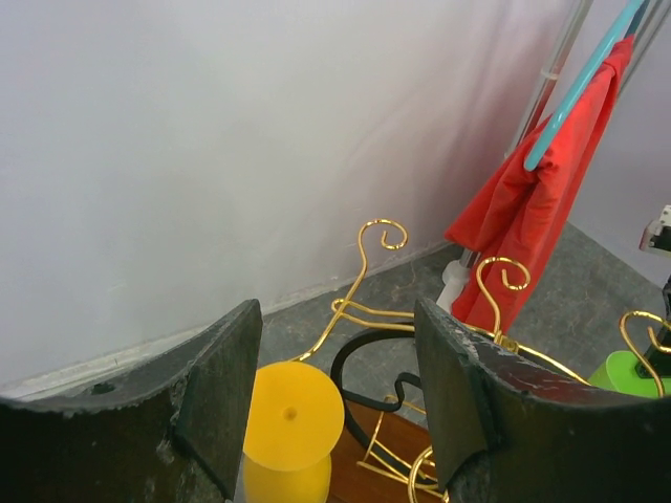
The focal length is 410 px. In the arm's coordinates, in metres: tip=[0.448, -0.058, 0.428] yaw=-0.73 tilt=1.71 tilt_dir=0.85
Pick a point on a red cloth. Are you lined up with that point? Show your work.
Red cloth: pixel (516, 217)
Going straight down, the gripper lands at: (315, 465)
Gap right in the image ≈ 0.220 m
Gap up in the image ≈ 0.272 m
Image right, in the arm's axes = (cos(yaw), sin(yaw)) = (cos(-0.73), sin(-0.73)) = (0.745, -0.667)
Image up, in the arm's axes = (-sin(yaw), cos(yaw)) = (0.667, 0.745)
Move = gap right * image right + gap up * image up = 0.220 * (0.745, -0.667) + 0.272 * (0.667, 0.745) = (0.345, 0.056) m
Target = tip + move = (0.448, -0.058) + (0.345, 0.056) = (0.793, -0.002) m
Distance to move = sqrt(0.345^2 + 0.056^2) = 0.350 m
Lined up (within 0.02 m)? 0.350 >= 0.02, so no
